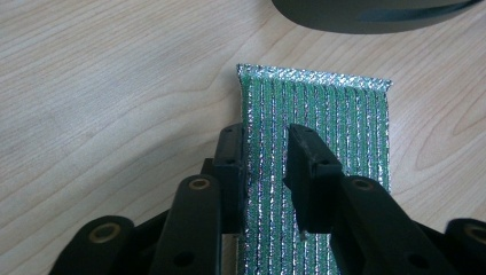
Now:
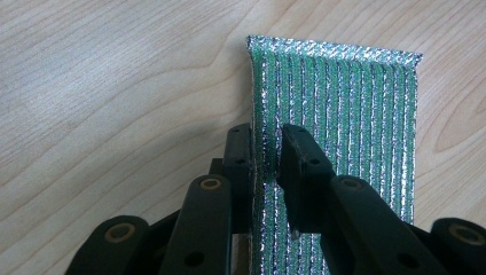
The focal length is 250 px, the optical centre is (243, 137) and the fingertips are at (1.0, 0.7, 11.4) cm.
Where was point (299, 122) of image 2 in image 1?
[281, 135]
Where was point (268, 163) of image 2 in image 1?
[253, 169]
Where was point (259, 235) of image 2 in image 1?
[244, 236]
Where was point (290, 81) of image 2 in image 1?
[273, 101]
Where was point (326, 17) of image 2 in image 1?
[307, 51]
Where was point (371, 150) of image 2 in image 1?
[348, 163]
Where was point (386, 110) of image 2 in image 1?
[360, 127]
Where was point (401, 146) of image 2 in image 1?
[376, 159]
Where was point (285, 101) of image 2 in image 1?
[269, 117]
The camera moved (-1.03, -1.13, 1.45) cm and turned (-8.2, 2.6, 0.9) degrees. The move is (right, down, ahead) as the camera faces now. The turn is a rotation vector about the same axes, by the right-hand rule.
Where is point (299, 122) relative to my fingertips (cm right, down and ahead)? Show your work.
Same point in image 1: (281, 135)
Lens distortion: small
Without the rotation = (281, 135) rotated by (8.2, -2.6, -0.9) degrees = (270, 99)
Disparity in x = 270 - 299 = -29 px
Pixels from centre = 270 - 243 = 27 px
Depth = (focal length × move right - pixels from centre × move ahead) / disparity = (250 × (-1.03) - 27 × 1.45) / (-29) = (-257.5 - 39.15) / (-29) = -296.65 / (-29) = 10.2 cm
Right of the camera = (x - centre x) × depth / focal length = (299 - 243) × 10.2 / 250 = 2.3 cm
Down from the camera = (y - centre y) × depth / focal length = (122 - 137) × 10.2 / 250 = -0.6 cm
Offset = (right, down, depth) - fingertips = (2.3, -0.6, 10.2) - (1.0, 0.7, 11.4) = (1.3, -1.3, -1.2) cm
Would closing now pinch that exact spot? maybe
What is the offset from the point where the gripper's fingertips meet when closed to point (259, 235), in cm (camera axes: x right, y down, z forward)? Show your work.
Same point in image 1: (244, 236)
Lens distortion: small
Without the rotation = (244, 236) rotated by (8.2, -2.6, -0.9) degrees = (234, 197)
Disparity in y = 197 - 235 = -38 px
Pixels from centre = 197 - 137 = 60 px
Depth = (focal length × move down - pixels from centre × move ahead) / disparity = (250 × (-1.13) - 60 × 1.45) / (-38) = (-282.5 - 87) / (-38) = -369.5 / (-38) = 9.7 cm
Right of the camera = (x - centre x) × depth / focal length = (259 - 243) × 9.7 / 250 = 0.6 cm
Down from the camera = (y - centre y) × depth / focal length = (235 - 137) × 9.7 / 250 = 3.8 cm
Offset = (right, down, depth) - fingertips = (0.6, 3.8, 9.7) - (1.0, 0.7, 11.4) = (-0.4, 3.1, -1.7) cm
Would closing now pinch that exact spot? no
